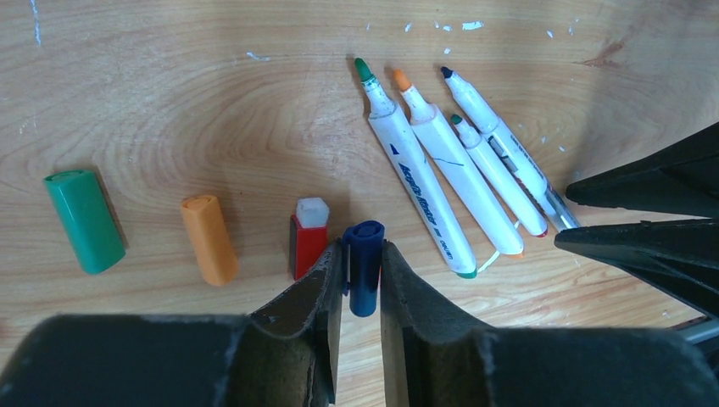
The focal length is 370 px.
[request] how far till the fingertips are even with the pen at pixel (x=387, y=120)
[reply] 24 millimeters
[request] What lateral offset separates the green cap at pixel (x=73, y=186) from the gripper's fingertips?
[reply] left: 82 millimeters
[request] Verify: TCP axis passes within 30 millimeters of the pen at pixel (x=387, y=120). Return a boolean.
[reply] false
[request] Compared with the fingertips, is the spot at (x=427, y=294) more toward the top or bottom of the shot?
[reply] bottom
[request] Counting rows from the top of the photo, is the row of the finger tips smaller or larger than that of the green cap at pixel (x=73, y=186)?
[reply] larger
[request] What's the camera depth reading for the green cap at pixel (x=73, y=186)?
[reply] 104 millimeters
